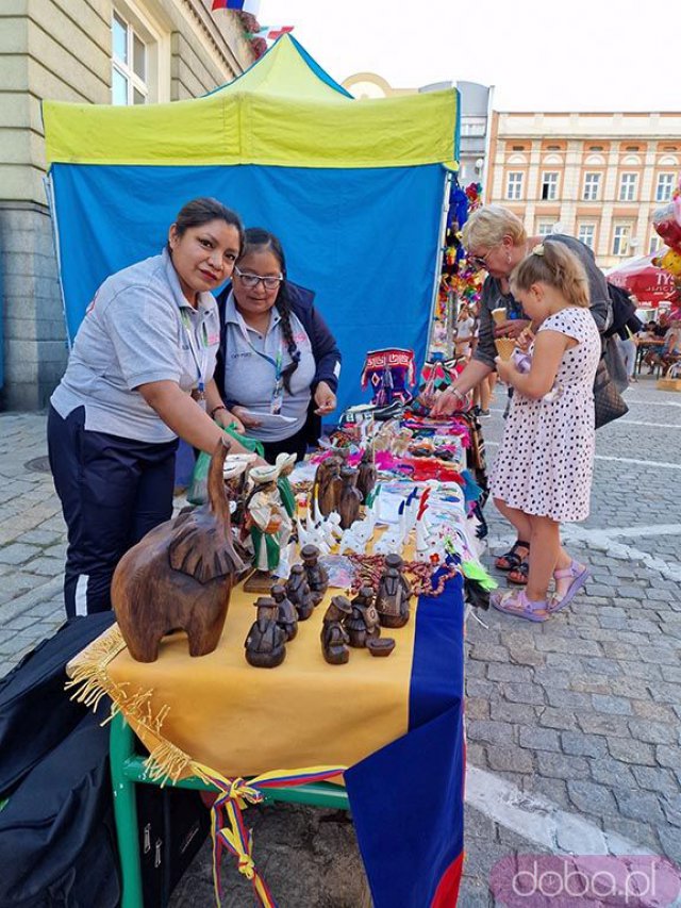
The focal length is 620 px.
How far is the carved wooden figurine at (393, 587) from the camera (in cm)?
131.6
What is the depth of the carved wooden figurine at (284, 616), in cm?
125.7
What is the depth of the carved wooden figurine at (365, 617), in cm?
123.6
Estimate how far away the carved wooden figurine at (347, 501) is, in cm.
186.1
